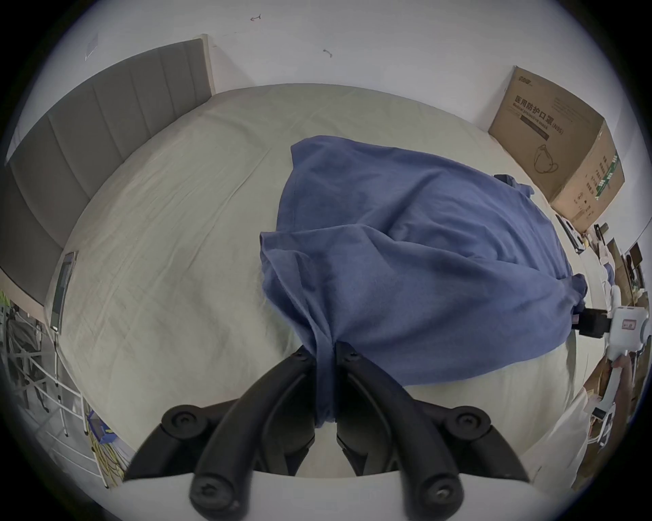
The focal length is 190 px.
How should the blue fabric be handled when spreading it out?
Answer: Grip it gently by its edges and pull slowly so that the folds open without snagging.
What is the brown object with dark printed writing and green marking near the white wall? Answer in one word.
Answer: Box
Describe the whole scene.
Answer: A black two-fingered gripper is holding the edge of a rumpled blue cloth on a pale, lightly creased surface. A grey padded panel stands at the left, a white wall is behind, and another robot gripper reaches in from the right.
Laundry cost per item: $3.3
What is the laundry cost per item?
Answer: $3.3 per item
Can you tell how far the point near (405, 254) is from the camera? No need to be exact.
Answer: roughly 155 mm
